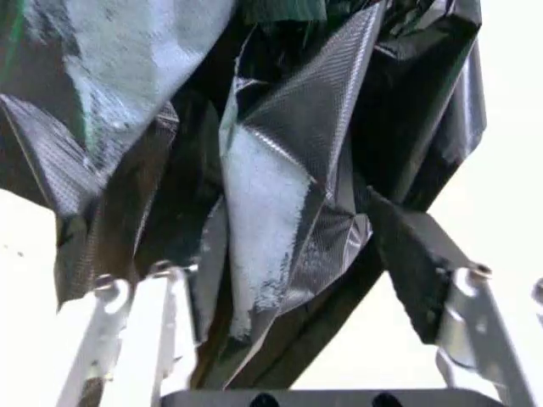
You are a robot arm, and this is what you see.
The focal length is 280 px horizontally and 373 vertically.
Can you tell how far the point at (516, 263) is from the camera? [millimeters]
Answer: 257 mm
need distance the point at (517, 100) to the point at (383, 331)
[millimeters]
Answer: 201 mm
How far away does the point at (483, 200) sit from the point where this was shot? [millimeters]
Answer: 254 mm
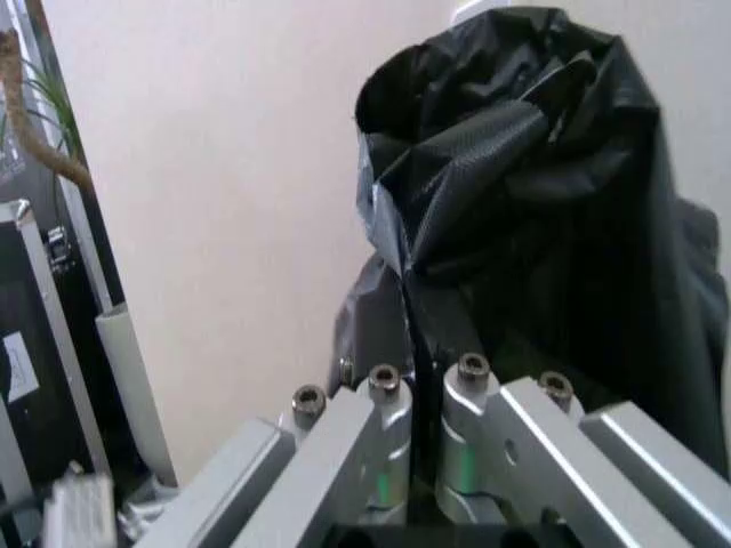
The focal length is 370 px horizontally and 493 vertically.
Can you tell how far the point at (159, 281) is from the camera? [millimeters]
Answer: 568 mm
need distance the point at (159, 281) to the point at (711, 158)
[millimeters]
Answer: 642 mm
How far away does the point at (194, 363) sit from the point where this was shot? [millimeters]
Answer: 564 mm
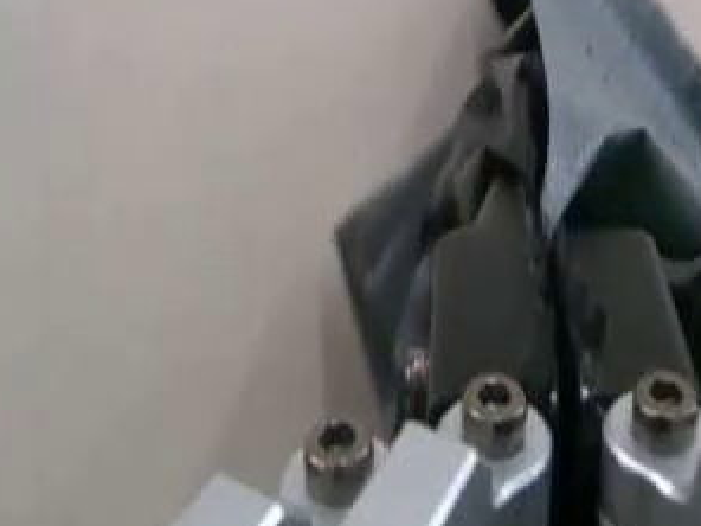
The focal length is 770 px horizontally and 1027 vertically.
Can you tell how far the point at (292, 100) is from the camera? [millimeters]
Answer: 405 mm
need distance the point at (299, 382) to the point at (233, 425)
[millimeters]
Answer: 37 mm
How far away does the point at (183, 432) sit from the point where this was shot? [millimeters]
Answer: 409 mm
